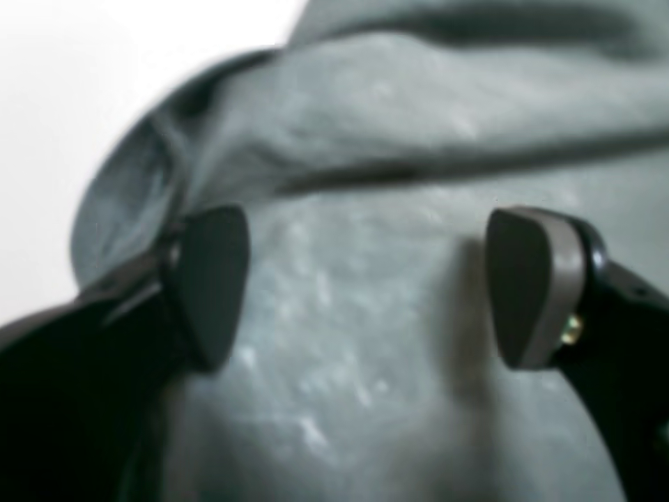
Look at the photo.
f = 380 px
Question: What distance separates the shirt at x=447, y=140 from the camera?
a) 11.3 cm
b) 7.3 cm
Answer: a)

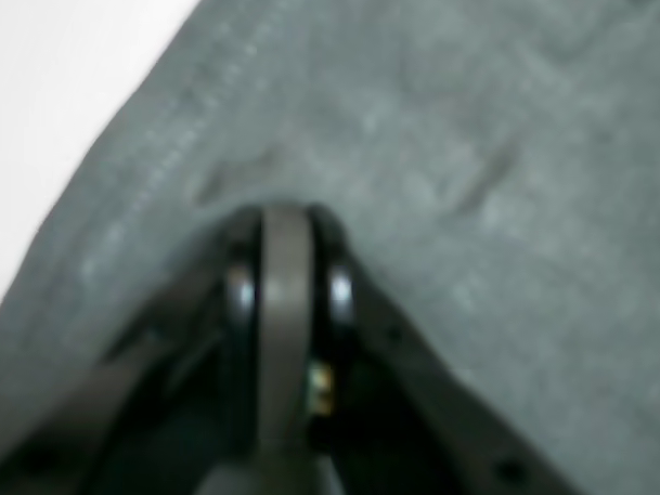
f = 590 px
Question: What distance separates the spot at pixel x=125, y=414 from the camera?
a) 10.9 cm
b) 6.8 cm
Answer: b)

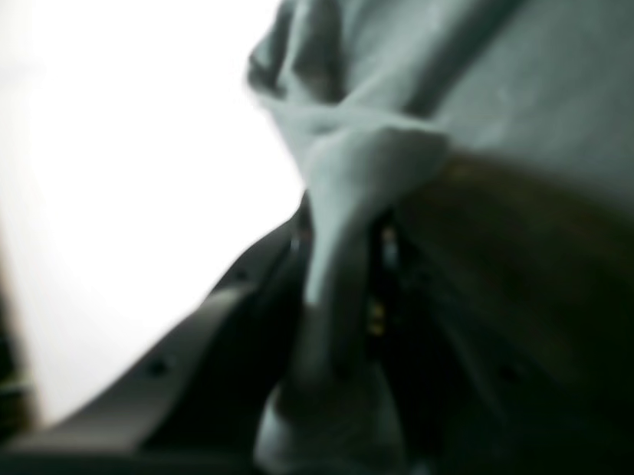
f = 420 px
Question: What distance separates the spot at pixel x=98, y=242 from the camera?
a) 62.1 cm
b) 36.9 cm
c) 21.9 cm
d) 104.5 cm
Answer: b)

